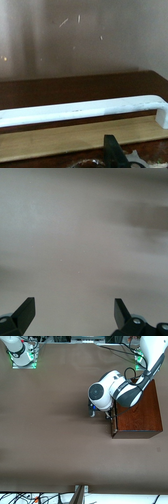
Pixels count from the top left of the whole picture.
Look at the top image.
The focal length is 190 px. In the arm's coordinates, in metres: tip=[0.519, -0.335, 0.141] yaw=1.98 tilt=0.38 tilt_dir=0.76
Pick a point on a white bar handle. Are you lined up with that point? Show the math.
White bar handle: pixel (73, 110)
Spot straight below the gripper: (48, 139)
Gap right in the picture ≈ 0.022 m
Gap up in the picture ≈ 0.026 m
Picture right, in the arm's axes = (cos(yaw), sin(yaw)) = (cos(1.98), sin(1.98)) = (-0.398, 0.917)
Picture up, in the arm's axes = (-sin(yaw), cos(yaw)) = (-0.917, -0.398)
Move = gap right × picture right + gap up × picture up = 0.022 × (-0.398, 0.917) + 0.026 × (-0.917, -0.398) = (-0.033, 0.010) m
Target = tip + move = (0.519, -0.335) + (-0.033, 0.010) = (0.486, -0.325) m
Distance to move = √((-0.033)² + 0.010²) = 0.034 m
Lined up (within 0.02 m)? 0.034 ≥ 0.02, so no
